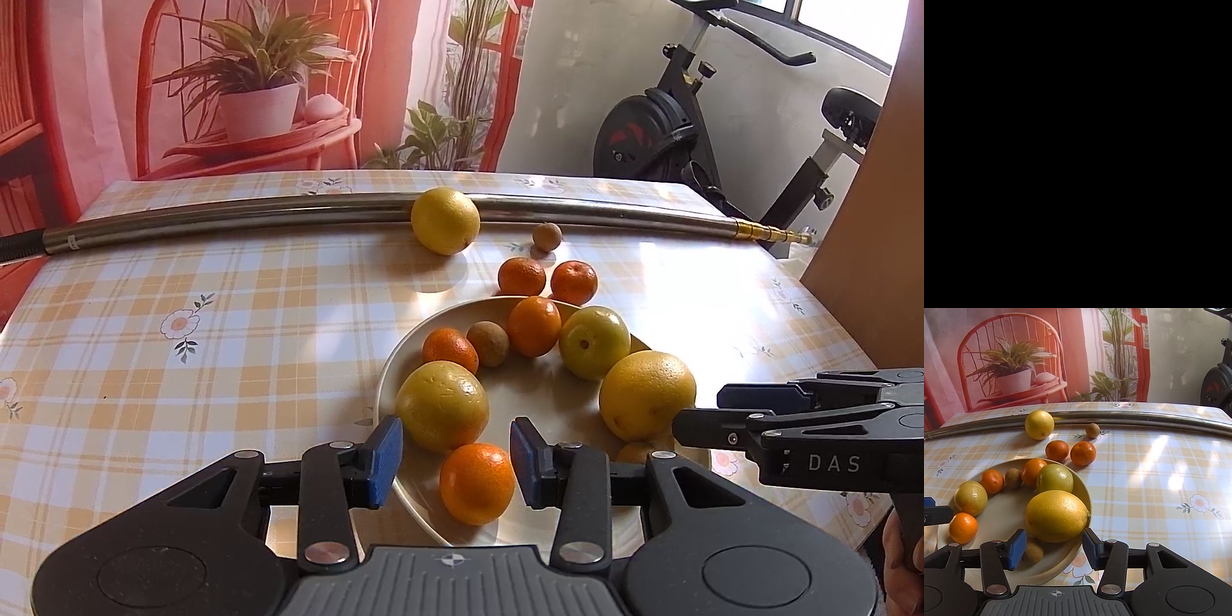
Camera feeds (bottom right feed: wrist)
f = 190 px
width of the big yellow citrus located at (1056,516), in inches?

My estimate is 2.5 in.

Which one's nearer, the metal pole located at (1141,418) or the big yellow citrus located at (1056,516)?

It's the big yellow citrus.

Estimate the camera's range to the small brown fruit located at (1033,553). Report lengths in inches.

It's roughly 7.3 in from the lens.

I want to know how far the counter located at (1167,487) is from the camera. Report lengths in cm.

I'd estimate 23.7 cm.

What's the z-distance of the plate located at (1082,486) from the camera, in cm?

Looks like 23.0 cm.

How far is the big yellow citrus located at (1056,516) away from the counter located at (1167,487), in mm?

roughly 169 mm

